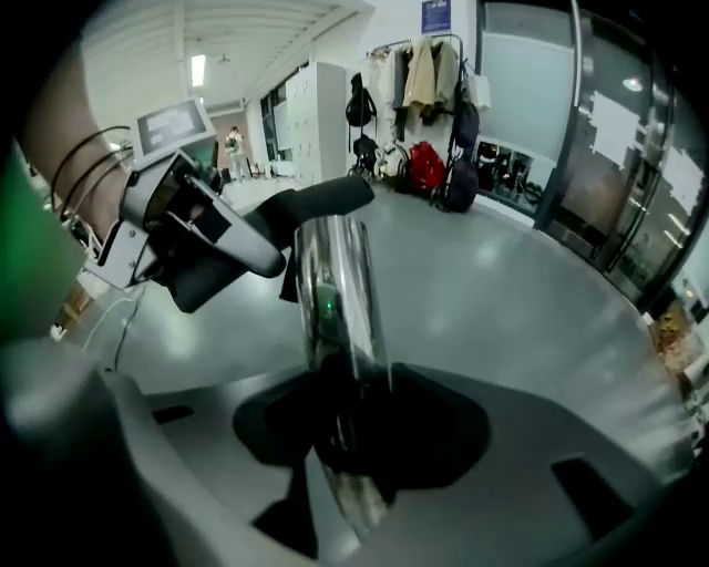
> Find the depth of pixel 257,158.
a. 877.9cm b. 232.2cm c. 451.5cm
c
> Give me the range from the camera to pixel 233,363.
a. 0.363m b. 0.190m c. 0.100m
a
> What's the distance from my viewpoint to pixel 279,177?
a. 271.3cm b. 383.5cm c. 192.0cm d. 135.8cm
b
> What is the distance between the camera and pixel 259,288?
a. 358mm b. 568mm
b
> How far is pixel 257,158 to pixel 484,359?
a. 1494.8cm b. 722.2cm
b
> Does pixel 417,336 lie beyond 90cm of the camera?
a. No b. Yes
a
